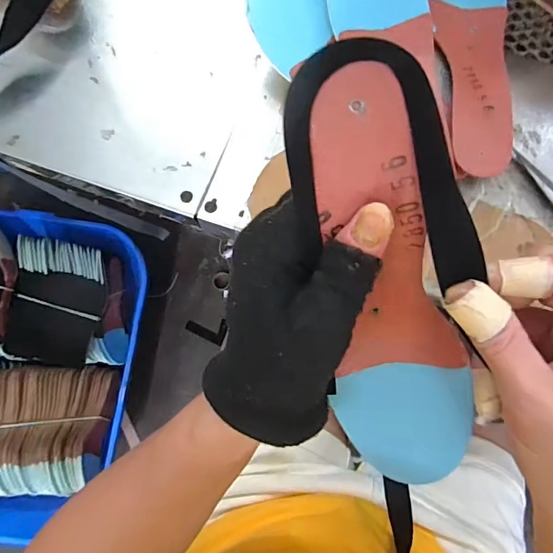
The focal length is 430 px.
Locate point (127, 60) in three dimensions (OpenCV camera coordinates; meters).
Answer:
(-0.133, -0.198, 0.395)

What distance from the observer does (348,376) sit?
0.234m

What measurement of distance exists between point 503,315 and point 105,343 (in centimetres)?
89.5

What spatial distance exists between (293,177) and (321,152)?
0.046 ft

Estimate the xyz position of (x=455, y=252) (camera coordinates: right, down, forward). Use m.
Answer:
(0.071, -0.010, 0.163)

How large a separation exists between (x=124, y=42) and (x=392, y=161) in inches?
13.60

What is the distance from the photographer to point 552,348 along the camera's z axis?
0.588 ft

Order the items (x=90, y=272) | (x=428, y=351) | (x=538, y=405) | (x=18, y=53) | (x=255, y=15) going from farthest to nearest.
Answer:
(x=90, y=272), (x=18, y=53), (x=255, y=15), (x=428, y=351), (x=538, y=405)

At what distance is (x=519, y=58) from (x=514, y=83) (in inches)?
1.31

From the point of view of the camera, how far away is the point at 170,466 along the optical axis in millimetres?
232

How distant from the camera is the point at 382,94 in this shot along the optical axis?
0.457 ft

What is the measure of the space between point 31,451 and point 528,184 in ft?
3.152

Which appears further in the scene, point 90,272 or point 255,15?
point 90,272

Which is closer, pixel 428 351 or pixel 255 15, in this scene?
pixel 428 351

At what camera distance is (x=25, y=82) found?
0.394 meters

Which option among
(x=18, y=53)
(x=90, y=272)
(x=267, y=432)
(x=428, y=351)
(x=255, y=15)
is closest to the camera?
(x=267, y=432)

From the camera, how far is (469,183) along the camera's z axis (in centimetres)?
34.4

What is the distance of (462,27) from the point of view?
13.92 inches

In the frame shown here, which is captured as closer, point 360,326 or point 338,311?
point 338,311

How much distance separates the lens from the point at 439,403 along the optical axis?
0.733ft

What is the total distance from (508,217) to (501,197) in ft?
0.061

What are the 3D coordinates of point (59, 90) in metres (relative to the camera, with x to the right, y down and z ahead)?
(-0.192, -0.168, 0.398)

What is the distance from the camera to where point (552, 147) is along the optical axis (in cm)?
34.3
